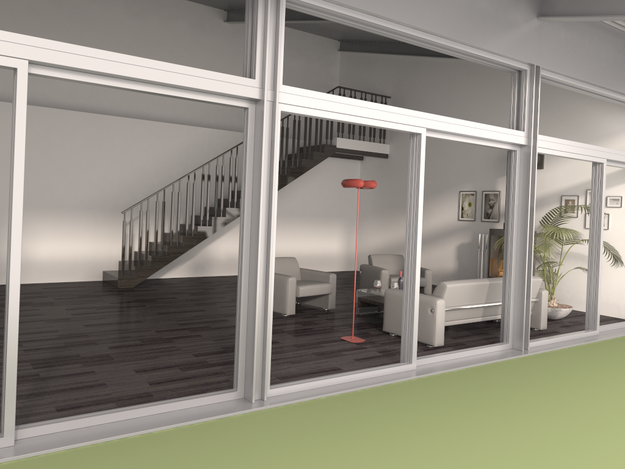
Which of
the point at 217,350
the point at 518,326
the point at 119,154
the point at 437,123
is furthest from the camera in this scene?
the point at 119,154

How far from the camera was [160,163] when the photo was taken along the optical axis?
10.4 meters

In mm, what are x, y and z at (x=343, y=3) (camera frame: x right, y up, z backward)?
(248, 1658, -4269)

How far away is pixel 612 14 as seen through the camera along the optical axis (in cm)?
515

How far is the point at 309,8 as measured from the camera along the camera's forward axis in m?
4.30

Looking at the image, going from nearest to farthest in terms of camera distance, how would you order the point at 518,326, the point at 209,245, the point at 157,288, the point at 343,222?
the point at 518,326 < the point at 157,288 < the point at 209,245 < the point at 343,222

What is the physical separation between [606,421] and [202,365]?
326 centimetres

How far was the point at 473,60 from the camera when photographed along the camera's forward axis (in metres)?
5.50

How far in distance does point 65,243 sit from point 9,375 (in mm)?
6908

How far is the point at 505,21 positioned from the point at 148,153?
7016 millimetres

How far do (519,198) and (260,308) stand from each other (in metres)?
3.34

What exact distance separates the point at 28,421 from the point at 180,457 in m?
1.16

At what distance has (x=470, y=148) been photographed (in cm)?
1047

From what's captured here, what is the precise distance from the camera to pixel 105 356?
5.02 m

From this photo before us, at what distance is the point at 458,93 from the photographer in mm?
10754

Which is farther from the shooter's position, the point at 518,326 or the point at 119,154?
the point at 119,154

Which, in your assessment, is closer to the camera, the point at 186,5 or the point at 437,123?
the point at 437,123

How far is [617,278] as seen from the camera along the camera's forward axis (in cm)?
816

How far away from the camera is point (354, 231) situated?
13.1 meters

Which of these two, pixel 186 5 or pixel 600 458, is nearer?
pixel 600 458

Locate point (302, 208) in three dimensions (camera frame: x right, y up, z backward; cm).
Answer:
(-23, 11, -1227)

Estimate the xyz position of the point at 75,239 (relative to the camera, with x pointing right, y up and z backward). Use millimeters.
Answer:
(-4184, -450, -9543)

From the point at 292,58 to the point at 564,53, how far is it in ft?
26.6
